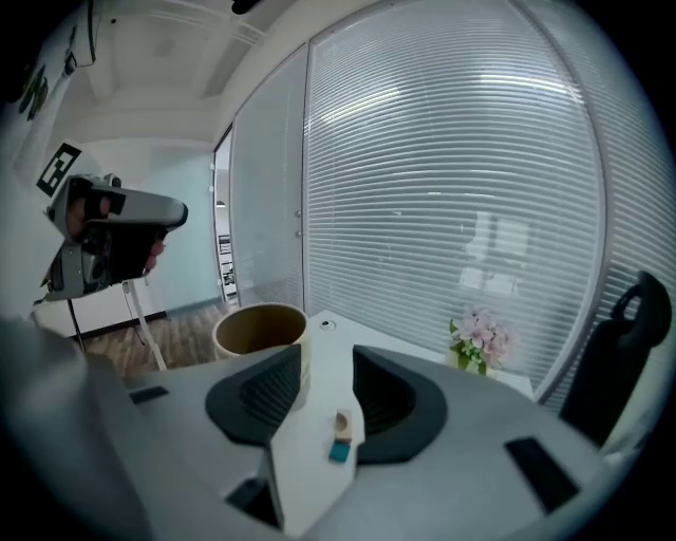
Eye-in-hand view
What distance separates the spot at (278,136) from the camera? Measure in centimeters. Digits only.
74.2
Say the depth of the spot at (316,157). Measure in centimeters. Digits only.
62.2
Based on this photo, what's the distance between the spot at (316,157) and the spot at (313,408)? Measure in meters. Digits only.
0.860
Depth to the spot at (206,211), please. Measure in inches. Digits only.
70.7
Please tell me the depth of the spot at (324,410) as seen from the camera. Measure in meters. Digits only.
0.268
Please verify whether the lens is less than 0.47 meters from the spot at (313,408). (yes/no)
yes
